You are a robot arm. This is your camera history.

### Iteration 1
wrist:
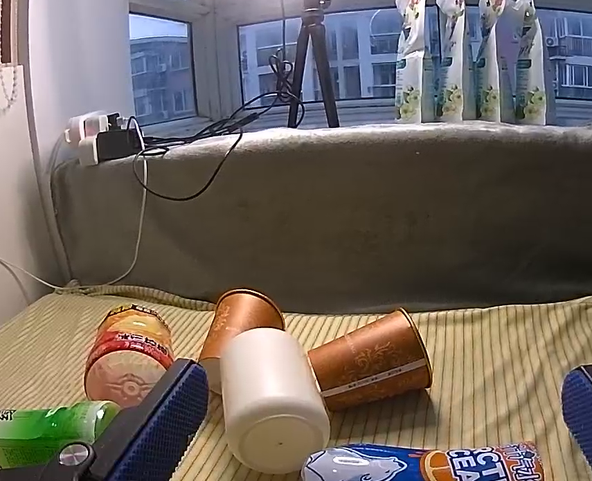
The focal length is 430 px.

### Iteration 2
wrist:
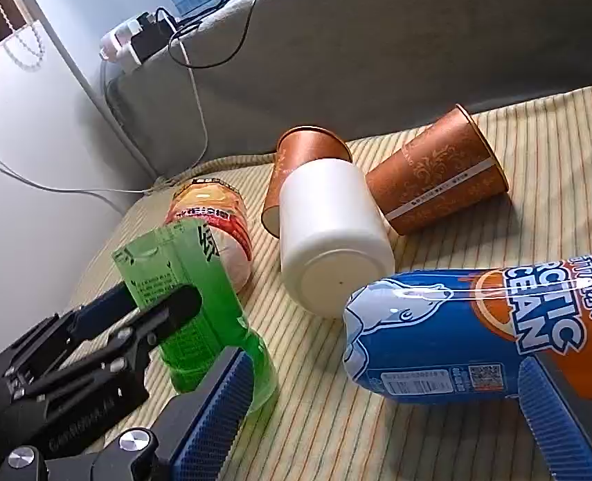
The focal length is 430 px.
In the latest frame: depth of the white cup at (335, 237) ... 0.239 m.
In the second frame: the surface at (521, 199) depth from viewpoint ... 0.265 m.
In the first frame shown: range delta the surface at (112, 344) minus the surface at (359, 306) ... -0.206 m.
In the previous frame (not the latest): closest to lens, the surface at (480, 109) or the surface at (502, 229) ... The surface at (502, 229).
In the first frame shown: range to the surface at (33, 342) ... 0.481 m.
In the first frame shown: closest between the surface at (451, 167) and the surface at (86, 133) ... The surface at (451, 167).
